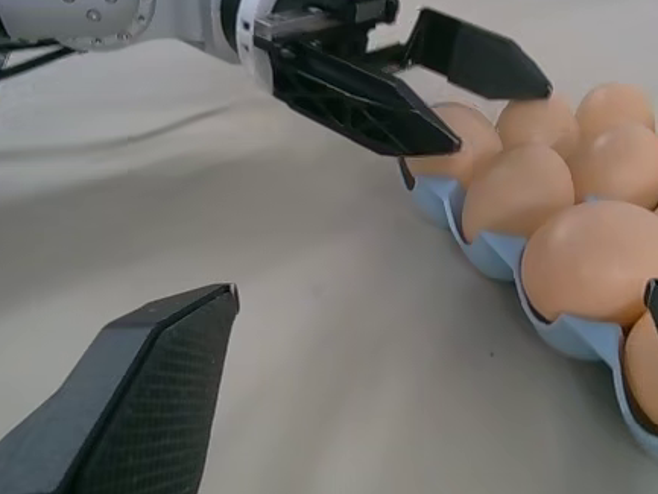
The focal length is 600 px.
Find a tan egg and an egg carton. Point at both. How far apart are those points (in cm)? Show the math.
Tan egg: at (591, 262), depth ~ 17.5 cm
Egg carton: at (591, 341), depth ~ 17.3 cm
Gap in the image plane ~ 2.3 cm
Depth gap = 17.5 - 17.3 = 0.2 cm
Total distance = sqrt(gap in the image plane**2 + depth gap**2) = sqrt(2.3**2 + 0.2**2) = 2.3 cm
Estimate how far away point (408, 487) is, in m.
0.163
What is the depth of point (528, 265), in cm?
18.9
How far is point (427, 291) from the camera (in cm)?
23.2
